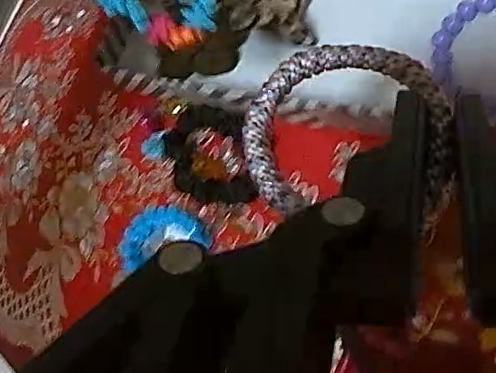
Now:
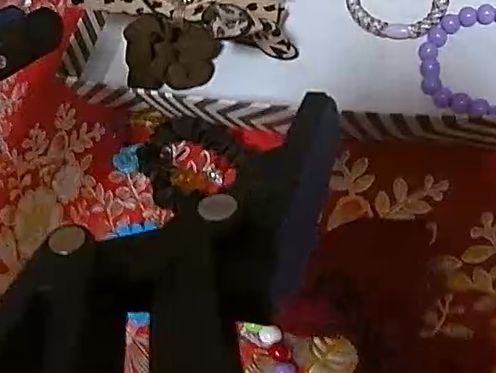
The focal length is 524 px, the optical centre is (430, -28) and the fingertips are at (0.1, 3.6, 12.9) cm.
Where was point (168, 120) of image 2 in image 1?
[190, 107]
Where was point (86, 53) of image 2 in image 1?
[122, 42]
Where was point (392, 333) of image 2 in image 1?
[381, 332]
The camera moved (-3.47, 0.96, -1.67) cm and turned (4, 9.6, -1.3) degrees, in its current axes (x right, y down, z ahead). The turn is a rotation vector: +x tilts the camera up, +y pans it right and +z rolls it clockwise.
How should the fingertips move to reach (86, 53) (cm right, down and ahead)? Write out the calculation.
Match in image 1: (122, 42)
Lens distortion: too large to triangulate
Depth by eye ≈ 28.0 cm
Right of the camera ≈ -22.0 cm
Down from the camera ≈ 5.1 cm
From the fingertips = (right, down, depth) - fingertips = (-22.0, 5.1, 28.0) - (0.1, 3.6, 12.9) = (-22.1, 1.5, 15.1) cm
Would the fingertips close on that exact spot? no
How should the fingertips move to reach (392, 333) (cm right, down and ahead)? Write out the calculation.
Match in image 1: (381, 332)
Lens distortion: noticeable, but triangulation still works here
With the camera's turn undone = (381, 332) rotated by (-4, -9.6, 1.3) degrees = (275, 400)
Shift in x = 275 - 392 = -117 px
Pixels from centre = 275 - 430 = -155 px
Depth = (focal length · move right - pixels from centre · move ahead) / shift = (524 · (-3.47) - (-155) · (-1.67)) / (-117) = (-1818.28 - 258.85) / (-117) = -2077.13 / (-117) = 17.8 cm
Right of the camera ≈ -1.5 cm
Down from the camera ≈ 14.8 cm
From the fingertips = (right, down, depth) - fingertips = (-1.5, 14.8, 17.8) - (0.1, 3.6, 12.9) = (-1.6, 11.2, 4.9) cm
Would the fingertips close on that exact spot? no
